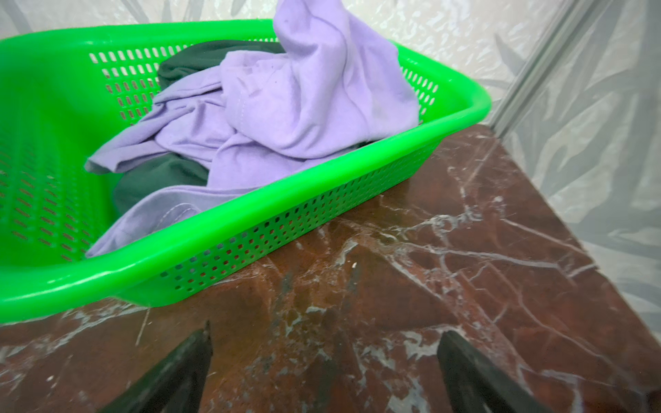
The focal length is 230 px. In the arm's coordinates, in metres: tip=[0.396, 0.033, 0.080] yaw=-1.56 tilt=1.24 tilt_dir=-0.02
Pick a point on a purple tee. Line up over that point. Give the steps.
Purple tee: at (303, 107)
Going straight down, the gripper lands at: (308, 379)
Error right in the picture ≈ -0.014 m
Error up in the picture ≈ 0.120 m
Picture right, in the arm's axes = (cos(yaw), sin(yaw)) = (cos(-1.56), sin(-1.56)) = (0.011, -1.000)
Picture up, in the arm's axes = (-sin(yaw), cos(yaw)) = (1.000, 0.011)
Move = error right × picture right + error up × picture up = -0.014 × (0.011, -1.000) + 0.120 × (1.000, 0.011) = (0.120, 0.015) m
Goal = tip + move = (0.396, 0.033) + (0.120, 0.015) = (0.516, 0.048) m
Distance to move = √(0.120² + 0.015²) = 0.121 m
Lined up before moving (within 0.02 m)? 0.121 ≥ 0.02, so no
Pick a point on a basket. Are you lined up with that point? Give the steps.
Basket: at (250, 246)
Going straight down, the gripper lands at: (308, 379)
Error right in the picture ≈ -0.045 m
Error up in the picture ≈ 0.067 m
Picture right, in the arm's axes = (cos(yaw), sin(yaw)) = (cos(-1.56), sin(-1.56)) = (0.011, -1.000)
Picture up, in the arm's axes = (-sin(yaw), cos(yaw)) = (1.000, 0.011)
Move = error right × picture right + error up × picture up = -0.045 × (0.011, -1.000) + 0.067 × (1.000, 0.011) = (0.067, 0.046) m
Goal = tip + move = (0.396, 0.033) + (0.067, 0.046) = (0.463, 0.079) m
Distance to move = √(0.067² + 0.046²) = 0.081 m
Lined up (within 0.02 m)? 0.081 ≥ 0.02, so no
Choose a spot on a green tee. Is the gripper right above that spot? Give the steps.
Green tee: at (160, 179)
Going straight down, the gripper lands at: (308, 379)
Error right in the picture ≈ -0.111 m
Error up in the picture ≈ 0.099 m
Picture right, in the arm's axes = (cos(yaw), sin(yaw)) = (cos(-1.56), sin(-1.56)) = (0.011, -1.000)
Picture up, in the arm's axes = (-sin(yaw), cos(yaw)) = (1.000, 0.011)
Move = error right × picture right + error up × picture up = -0.111 × (0.011, -1.000) + 0.099 × (1.000, 0.011) = (0.098, 0.112) m
Goal = tip + move = (0.396, 0.033) + (0.098, 0.112) = (0.494, 0.145) m
Distance to move = √(0.098² + 0.112²) = 0.149 m
Lined up (within 0.02 m)? 0.149 ≥ 0.02, so no
